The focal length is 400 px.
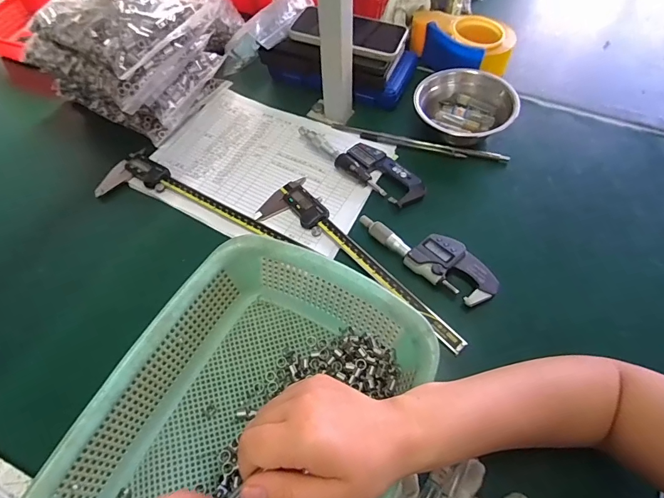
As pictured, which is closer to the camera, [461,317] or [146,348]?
[146,348]

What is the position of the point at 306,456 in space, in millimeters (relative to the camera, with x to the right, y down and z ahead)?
(-15, 122, 237)

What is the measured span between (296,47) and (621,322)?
516mm

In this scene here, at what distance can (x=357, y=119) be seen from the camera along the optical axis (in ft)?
1.984

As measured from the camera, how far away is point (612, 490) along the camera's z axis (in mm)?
339

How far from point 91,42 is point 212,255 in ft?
1.090

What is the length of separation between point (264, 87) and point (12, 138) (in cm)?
57.7

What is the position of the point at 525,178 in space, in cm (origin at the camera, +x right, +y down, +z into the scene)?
(24.4, -8.9, 51.0)

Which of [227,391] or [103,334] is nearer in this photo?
[227,391]

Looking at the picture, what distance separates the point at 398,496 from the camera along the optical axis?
334mm

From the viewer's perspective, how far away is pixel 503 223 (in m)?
0.473

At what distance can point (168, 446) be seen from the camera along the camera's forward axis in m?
0.352

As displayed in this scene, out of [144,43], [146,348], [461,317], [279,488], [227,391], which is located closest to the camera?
[279,488]

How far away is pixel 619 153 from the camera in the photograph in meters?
0.524

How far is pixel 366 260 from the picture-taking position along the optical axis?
453mm

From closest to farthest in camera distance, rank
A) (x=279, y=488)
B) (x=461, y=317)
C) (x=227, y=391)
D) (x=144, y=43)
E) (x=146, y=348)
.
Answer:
(x=279, y=488), (x=146, y=348), (x=227, y=391), (x=461, y=317), (x=144, y=43)

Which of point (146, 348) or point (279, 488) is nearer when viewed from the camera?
point (279, 488)

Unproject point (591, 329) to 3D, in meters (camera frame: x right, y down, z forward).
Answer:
(0.261, 0.081, 0.412)

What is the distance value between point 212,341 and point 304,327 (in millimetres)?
93

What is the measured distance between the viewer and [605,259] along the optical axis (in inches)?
17.38

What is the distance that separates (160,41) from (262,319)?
0.363 metres

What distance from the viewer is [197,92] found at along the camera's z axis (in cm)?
56.8

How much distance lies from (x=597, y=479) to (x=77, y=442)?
418mm
